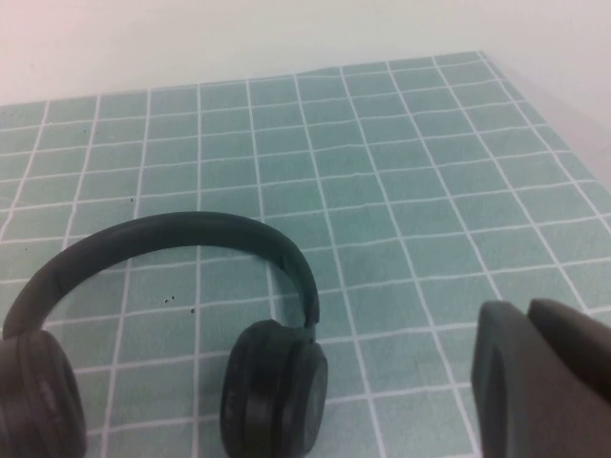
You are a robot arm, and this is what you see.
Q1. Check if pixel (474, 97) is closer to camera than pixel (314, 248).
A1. no

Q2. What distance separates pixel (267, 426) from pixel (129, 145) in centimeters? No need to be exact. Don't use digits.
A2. thirty-four centimetres

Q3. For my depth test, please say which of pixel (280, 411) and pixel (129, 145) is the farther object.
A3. pixel (129, 145)

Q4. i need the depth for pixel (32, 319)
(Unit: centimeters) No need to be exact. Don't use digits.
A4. thirty-five centimetres

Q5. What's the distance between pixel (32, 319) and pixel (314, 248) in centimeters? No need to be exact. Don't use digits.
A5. nineteen centimetres

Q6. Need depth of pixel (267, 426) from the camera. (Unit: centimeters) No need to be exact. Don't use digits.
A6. twenty-five centimetres

